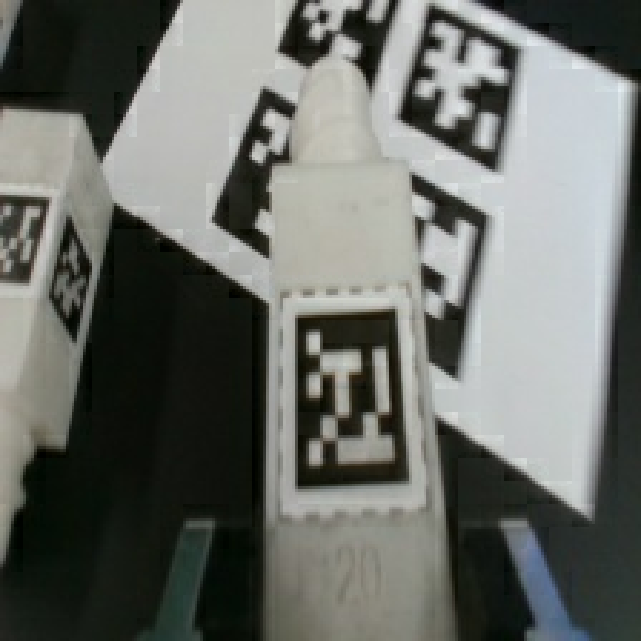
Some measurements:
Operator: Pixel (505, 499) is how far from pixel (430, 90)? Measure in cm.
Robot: 11.1 cm
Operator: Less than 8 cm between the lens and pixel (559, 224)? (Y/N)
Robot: N
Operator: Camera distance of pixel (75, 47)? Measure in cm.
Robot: 21.6 cm
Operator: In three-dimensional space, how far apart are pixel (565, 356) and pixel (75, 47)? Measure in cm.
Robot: 23.0 cm
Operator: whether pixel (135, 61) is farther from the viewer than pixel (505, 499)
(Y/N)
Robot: Y
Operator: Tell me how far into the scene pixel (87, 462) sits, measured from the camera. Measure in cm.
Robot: 16.0 cm
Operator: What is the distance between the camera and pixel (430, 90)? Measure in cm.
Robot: 21.3 cm
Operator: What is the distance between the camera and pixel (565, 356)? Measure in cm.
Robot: 17.4 cm
